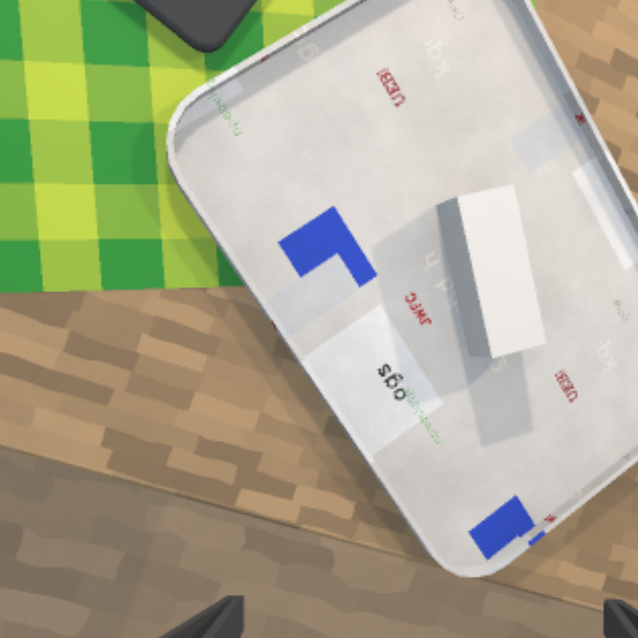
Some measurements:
- distance from the tray at pixel (x=369, y=266) to the block at pixel (x=491, y=272)?
- approx. 6.1 cm
- Depth estimate for the tray at pixel (x=369, y=266), please.
- approx. 40.5 cm
- What is the distance between the spot at pixel (x=400, y=353) and the spot at pixel (x=345, y=181), measured point to point?
- approx. 8.9 cm
- please estimate depth for the spot at pixel (x=138, y=466)
- approx. 38.7 cm
